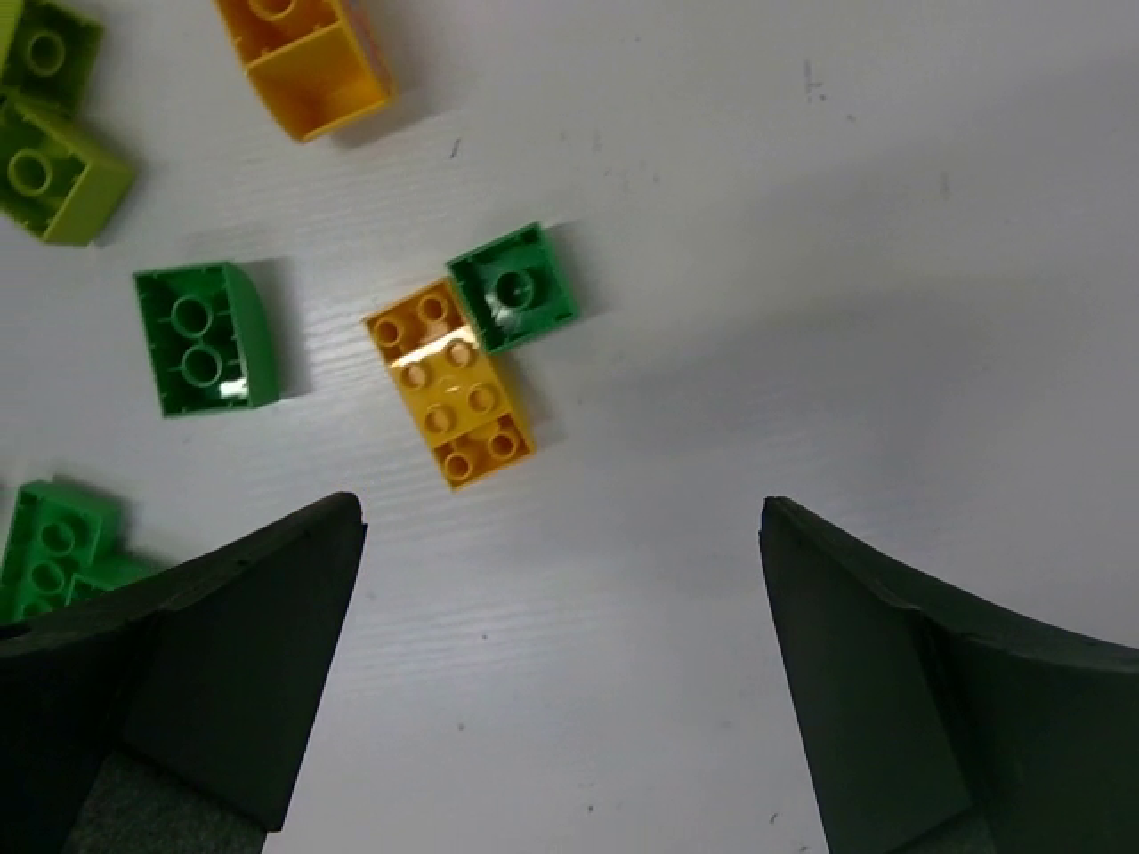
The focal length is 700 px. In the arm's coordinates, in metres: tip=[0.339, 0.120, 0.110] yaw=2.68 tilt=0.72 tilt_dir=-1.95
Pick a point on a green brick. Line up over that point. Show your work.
Green brick: pixel (516, 294)
Where the gripper would land: (589, 435)
Error right in the image ≈ -0.023 m
Error up in the image ≈ 0.048 m
Image right, in the arm's axes = (cos(yaw), sin(yaw)) = (cos(2.68), sin(2.68)) = (-0.895, 0.445)
Image up, in the arm's axes = (-sin(yaw), cos(yaw)) = (-0.445, -0.895)
Move = error right × image right + error up × image up = -0.023 × (-0.895, 0.445) + 0.048 × (-0.445, -0.895) = (-0.001, -0.053) m
Goal = tip + move = (0.339, 0.120) + (-0.001, -0.053) = (0.338, 0.067) m
Distance to move = √((-0.001)² + (-0.053)²) = 0.053 m
Lined up to begin with (within 0.02 m)? 0.053 ≥ 0.02, so no
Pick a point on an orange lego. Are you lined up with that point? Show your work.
Orange lego: pixel (314, 63)
Where the gripper would land: (589, 435)
Error right in the image ≈ -0.077 m
Error up in the image ≈ 0.112 m
Image right, in the arm's axes = (cos(yaw), sin(yaw)) = (cos(2.68), sin(2.68)) = (-0.895, 0.445)
Image up, in the arm's axes = (-sin(yaw), cos(yaw)) = (-0.445, -0.895)
Move = error right × image right + error up × image up = -0.077 × (-0.895, 0.445) + 0.112 × (-0.445, -0.895) = (0.019, -0.135) m
Goal = tip + move = (0.339, 0.120) + (0.019, -0.135) = (0.358, -0.015) m
Distance to move = √(0.019² + (-0.135)²) = 0.136 m
Lined up (within 0.02 m)? 0.136 ≥ 0.02, so no
